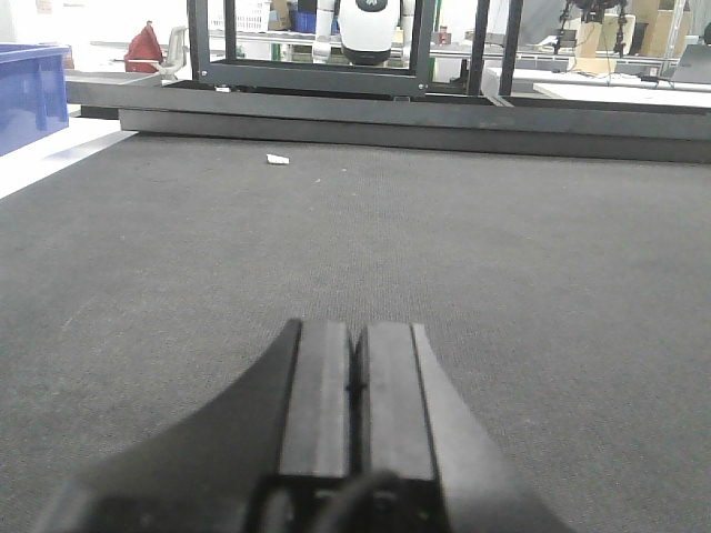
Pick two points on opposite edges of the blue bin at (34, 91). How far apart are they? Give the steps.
Real size ≈ 14.8 cm
Opposite edges: (34, 44), (34, 141)
Size in pixels = 141 - 44 = 97 px
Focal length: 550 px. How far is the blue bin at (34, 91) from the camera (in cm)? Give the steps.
Depth = focal length * real size / size in pixels = 550 * 14.8 / 97 = 83.9 cm
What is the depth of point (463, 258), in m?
0.53
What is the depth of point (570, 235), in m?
0.60
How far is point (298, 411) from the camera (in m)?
0.08
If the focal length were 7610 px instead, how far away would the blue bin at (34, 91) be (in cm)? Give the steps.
Depth = focal length * real size / size in pixels = 7610 * 14.8 / 97 = 1161.1 cm
